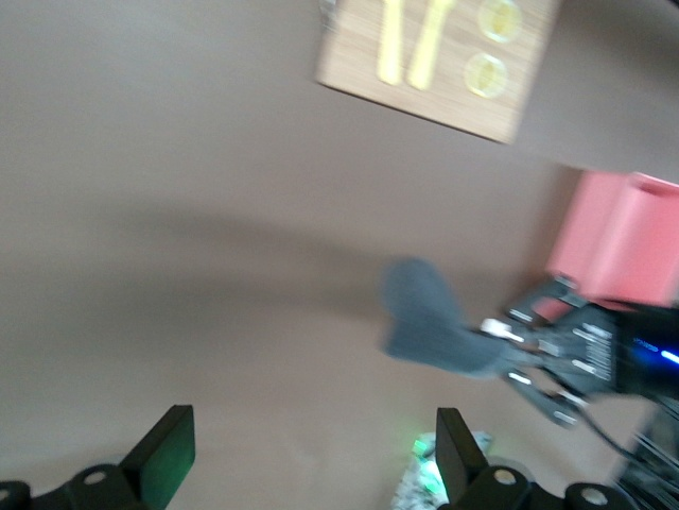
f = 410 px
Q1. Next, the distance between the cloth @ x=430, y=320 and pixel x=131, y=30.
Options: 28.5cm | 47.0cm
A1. 47.0cm

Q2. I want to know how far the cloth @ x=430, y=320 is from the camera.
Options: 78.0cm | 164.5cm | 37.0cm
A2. 37.0cm

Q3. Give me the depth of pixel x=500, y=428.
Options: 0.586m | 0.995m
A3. 0.995m

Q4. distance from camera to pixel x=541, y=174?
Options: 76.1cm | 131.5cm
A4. 76.1cm

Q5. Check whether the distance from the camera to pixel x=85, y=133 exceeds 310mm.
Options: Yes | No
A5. Yes

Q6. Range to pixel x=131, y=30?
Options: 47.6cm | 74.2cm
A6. 47.6cm

